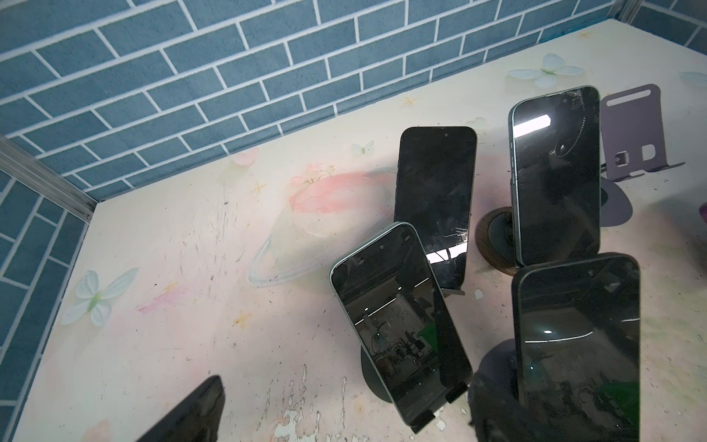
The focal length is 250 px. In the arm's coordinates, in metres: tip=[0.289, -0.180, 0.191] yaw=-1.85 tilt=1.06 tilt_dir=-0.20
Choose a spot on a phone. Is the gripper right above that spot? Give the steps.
Phone: pixel (384, 283)
Going straight down, the gripper lands at: (368, 407)
Gap right in the picture: about 0.022 m
Gap up in the picture: about 0.066 m
Picture right, in the arm's axes = (cos(yaw), sin(yaw)) = (cos(-1.85), sin(-1.85)) = (-0.276, -0.961)
Picture up, in the arm's axes = (-sin(yaw), cos(yaw)) = (0.961, -0.276)
Move = gap right * picture right + gap up * picture up = 0.022 * (-0.276, -0.961) + 0.066 * (0.961, -0.276) = (0.057, -0.039) m
Target = tip + move = (0.289, -0.180) + (0.057, -0.039) = (0.346, -0.219) m
Length of the move = sqrt(0.057^2 + (-0.039)^2) = 0.069 m
Lined up (within 0.02 m)? 0.069 >= 0.02, so no
